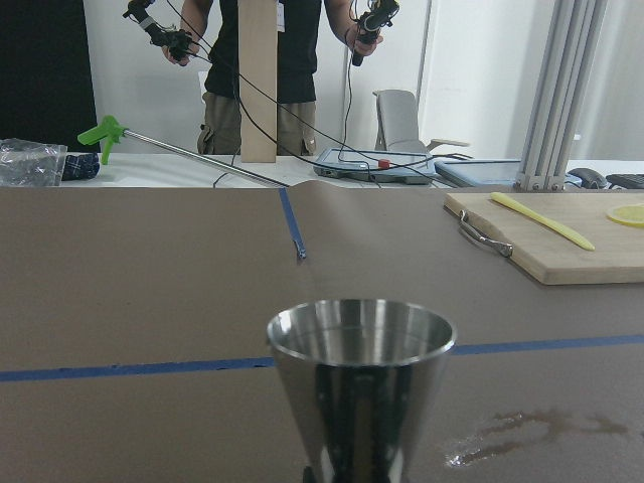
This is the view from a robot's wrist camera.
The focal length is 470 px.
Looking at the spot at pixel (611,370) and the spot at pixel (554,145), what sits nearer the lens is the spot at pixel (611,370).
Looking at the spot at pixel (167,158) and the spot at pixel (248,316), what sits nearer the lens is the spot at pixel (248,316).
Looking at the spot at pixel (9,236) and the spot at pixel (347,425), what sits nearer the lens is the spot at pixel (347,425).
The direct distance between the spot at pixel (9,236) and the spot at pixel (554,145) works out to 698 millimetres.
